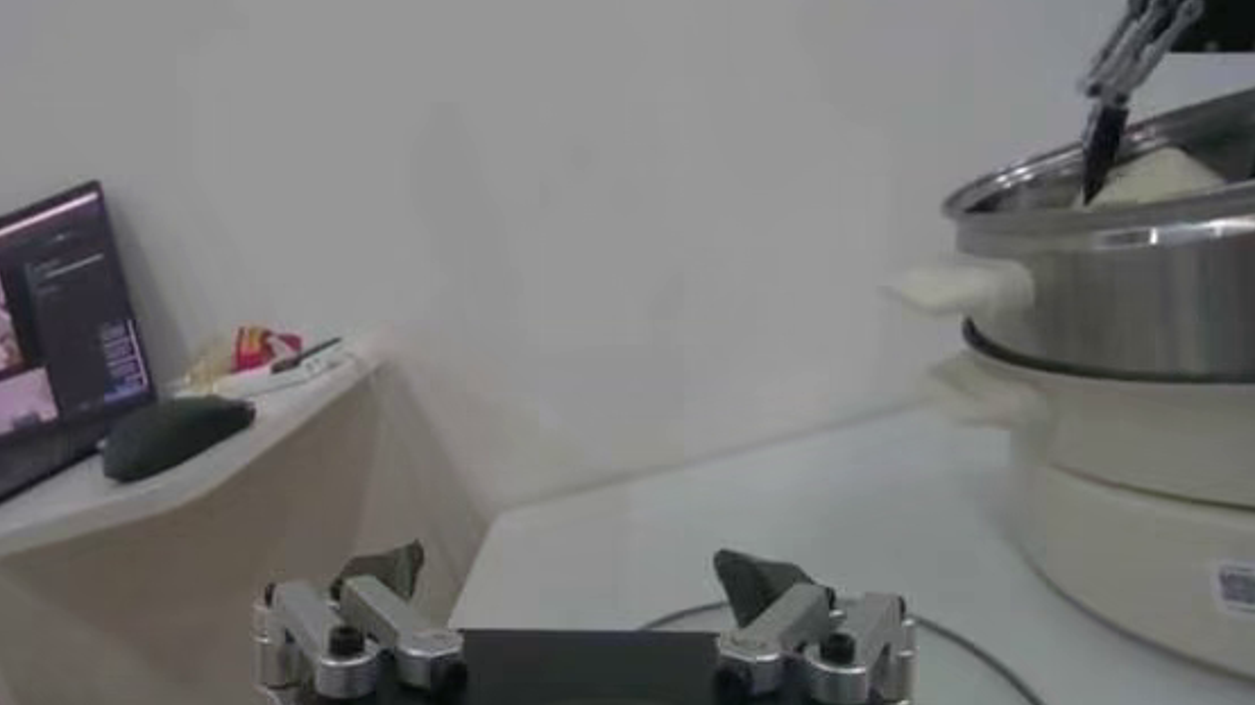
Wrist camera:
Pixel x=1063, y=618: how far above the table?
0.0 cm
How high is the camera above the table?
30.7 cm
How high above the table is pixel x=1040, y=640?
0.0 cm
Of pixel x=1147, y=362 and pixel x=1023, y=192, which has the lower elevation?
pixel x=1147, y=362
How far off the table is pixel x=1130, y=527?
7.1 cm
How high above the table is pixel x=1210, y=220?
21.3 cm
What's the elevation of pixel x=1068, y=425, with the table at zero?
12.0 cm
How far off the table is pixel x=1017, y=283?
19.2 cm
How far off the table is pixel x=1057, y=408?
12.9 cm
